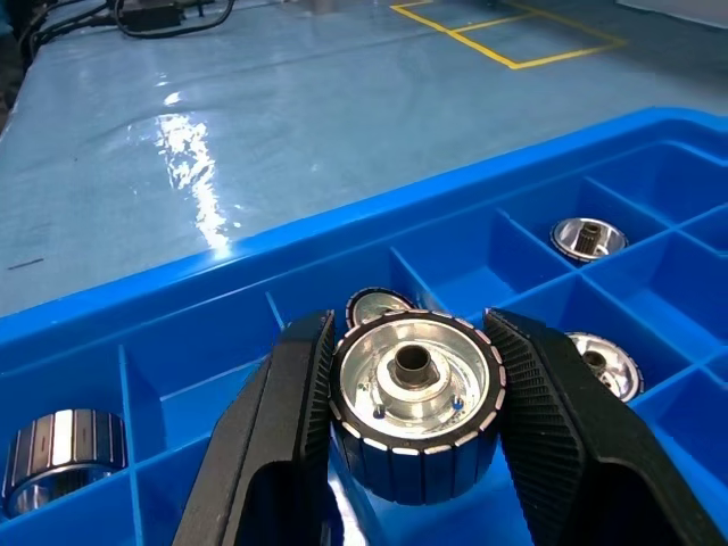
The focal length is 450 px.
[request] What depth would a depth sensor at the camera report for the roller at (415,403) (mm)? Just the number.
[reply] 79
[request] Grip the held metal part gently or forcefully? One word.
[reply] Gently
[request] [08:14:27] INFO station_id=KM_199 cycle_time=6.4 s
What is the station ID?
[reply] The station ID is KM_199.
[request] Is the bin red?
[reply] No, the bin is blue.
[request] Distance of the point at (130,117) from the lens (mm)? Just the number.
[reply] 456
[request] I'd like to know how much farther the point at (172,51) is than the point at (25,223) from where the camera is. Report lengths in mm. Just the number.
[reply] 286
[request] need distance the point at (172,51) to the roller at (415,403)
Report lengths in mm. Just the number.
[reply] 670
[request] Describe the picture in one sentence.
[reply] A black two-fingered gripper holds a round metal part with a dark ribbed rim above a blue divided bin containing similar parts, with a shiny blue-grey surface behind it.
